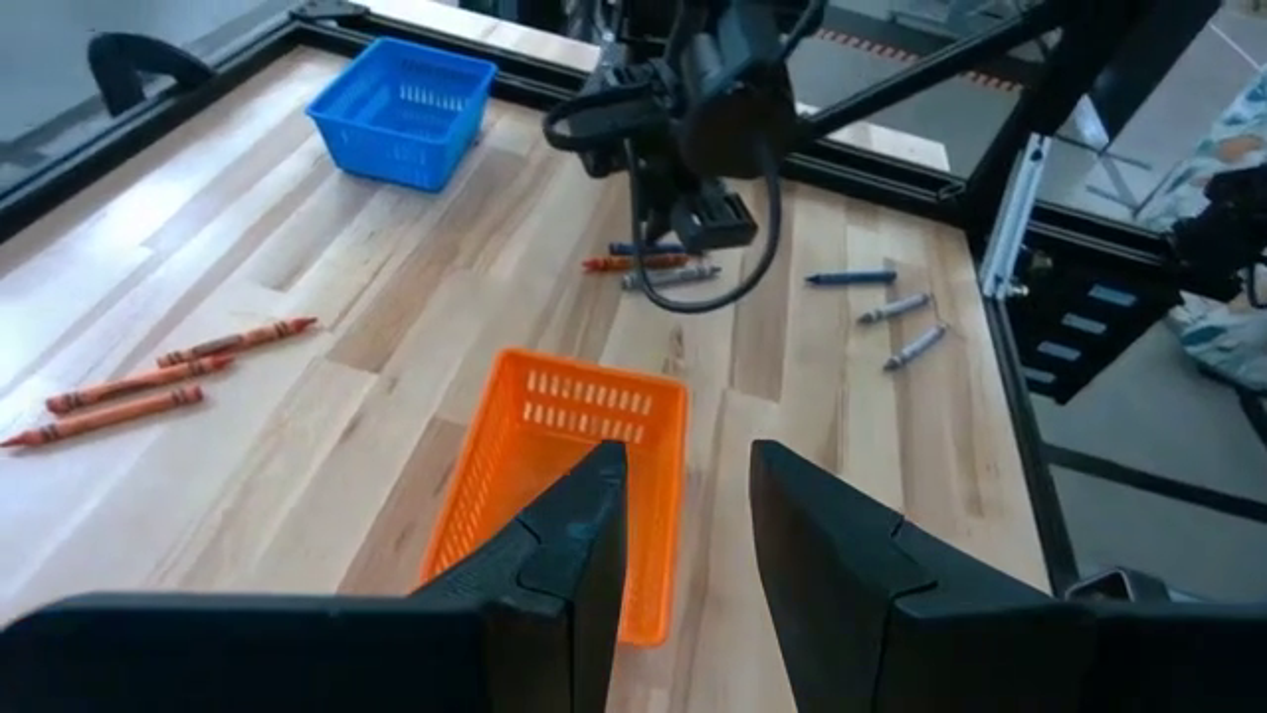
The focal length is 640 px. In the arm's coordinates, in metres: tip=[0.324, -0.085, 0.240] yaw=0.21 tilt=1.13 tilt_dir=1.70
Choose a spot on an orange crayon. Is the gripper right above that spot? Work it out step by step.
Orange crayon: pixel (183, 397)
Where the gripper would land: below the image
Gap right in the image: about -0.239 m
Gap up in the image: about 0.183 m
Image right, in the arm's axes = (cos(yaw), sin(yaw)) = (cos(0.21), sin(0.21)) = (0.978, 0.208)
Image up, in the arm's axes = (-sin(yaw), cos(yaw)) = (-0.208, 0.978)
Move = gap right * image right + gap up * image up = -0.239 * (0.978, 0.208) + 0.183 * (-0.208, 0.978) = (-0.272, 0.129) m
Target = tip + move = (0.324, -0.085) + (-0.272, 0.129) = (0.052, 0.044) m
Distance to move = sqrt((-0.272)^2 + 0.129^2) = 0.301 m
Lined up (within 0.02 m)? 0.301 >= 0.02, so no
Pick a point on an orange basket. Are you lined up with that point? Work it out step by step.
Orange basket: pixel (561, 405)
Where the gripper would land: below the image
Gap right in the image: about -0.019 m
Gap up in the image: about 0.193 m
Image right, in the arm's axes = (cos(yaw), sin(yaw)) = (cos(0.21), sin(0.21)) = (0.978, 0.208)
Image up, in the arm's axes = (-sin(yaw), cos(yaw)) = (-0.208, 0.978)
Move = gap right * image right + gap up * image up = -0.019 * (0.978, 0.208) + 0.193 * (-0.208, 0.978) = (-0.059, 0.185) m
Target = tip + move = (0.324, -0.085) + (-0.059, 0.185) = (0.265, 0.100) m
Distance to move = sqrt((-0.059)^2 + 0.185^2) = 0.194 m
Lined up (within 0.02 m)? 0.194 >= 0.02, so no
